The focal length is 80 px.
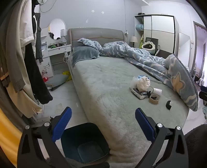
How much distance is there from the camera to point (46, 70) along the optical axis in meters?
1.34

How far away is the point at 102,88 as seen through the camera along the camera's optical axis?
1.410 feet

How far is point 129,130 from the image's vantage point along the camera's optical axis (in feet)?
0.72

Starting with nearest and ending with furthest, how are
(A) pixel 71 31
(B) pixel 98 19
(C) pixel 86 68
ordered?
(C) pixel 86 68
(A) pixel 71 31
(B) pixel 98 19

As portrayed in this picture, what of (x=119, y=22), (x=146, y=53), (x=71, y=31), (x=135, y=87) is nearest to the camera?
(x=135, y=87)

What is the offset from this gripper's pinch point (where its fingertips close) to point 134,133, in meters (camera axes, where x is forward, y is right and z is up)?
(0.073, 0.099, -0.117)

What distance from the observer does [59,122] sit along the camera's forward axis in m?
0.07

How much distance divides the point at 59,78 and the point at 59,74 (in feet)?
1.36

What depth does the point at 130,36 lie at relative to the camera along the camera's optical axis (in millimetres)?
2183

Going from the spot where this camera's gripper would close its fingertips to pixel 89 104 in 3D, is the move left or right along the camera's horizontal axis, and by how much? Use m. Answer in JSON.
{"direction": "left", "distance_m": 0.081}

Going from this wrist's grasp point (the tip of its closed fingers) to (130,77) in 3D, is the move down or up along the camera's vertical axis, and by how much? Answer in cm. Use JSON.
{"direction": "up", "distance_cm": 8.9}

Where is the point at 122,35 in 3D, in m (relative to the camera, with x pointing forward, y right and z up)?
(1.948, 0.594, 1.473)

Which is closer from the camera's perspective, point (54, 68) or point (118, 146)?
point (118, 146)

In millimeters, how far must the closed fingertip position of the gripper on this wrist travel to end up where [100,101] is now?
233

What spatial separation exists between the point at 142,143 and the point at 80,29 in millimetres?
2038

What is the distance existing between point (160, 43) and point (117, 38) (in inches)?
48.81

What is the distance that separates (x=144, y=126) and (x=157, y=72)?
60.2 cm

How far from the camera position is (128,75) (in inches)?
22.29

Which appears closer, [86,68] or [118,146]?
[118,146]

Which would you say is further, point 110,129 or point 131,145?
point 110,129

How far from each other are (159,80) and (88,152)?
0.77m

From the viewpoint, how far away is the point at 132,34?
7.178ft

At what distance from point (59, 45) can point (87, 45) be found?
2.181ft

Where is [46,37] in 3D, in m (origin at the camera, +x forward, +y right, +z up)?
(1.193, -1.248, 1.078)

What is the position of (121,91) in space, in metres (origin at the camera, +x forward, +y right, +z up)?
(0.391, 0.096, -0.030)

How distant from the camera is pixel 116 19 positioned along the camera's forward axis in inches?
67.96

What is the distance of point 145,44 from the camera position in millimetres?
1755
